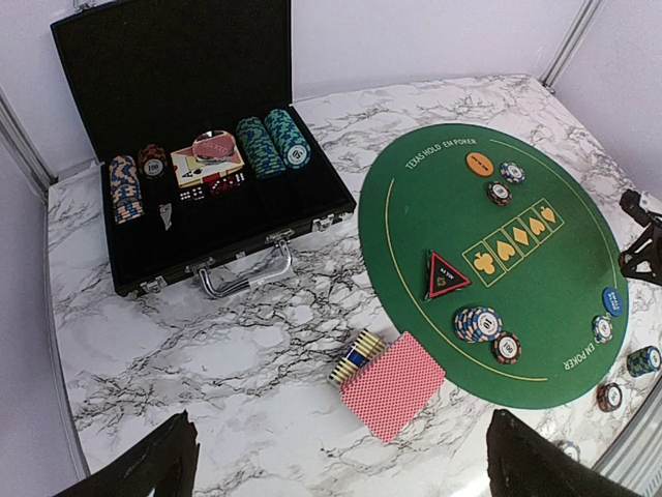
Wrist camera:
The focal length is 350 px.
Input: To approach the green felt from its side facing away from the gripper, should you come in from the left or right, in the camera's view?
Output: Right.
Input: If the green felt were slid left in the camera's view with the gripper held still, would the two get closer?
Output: Yes.
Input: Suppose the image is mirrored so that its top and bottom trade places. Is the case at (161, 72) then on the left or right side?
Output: Left.
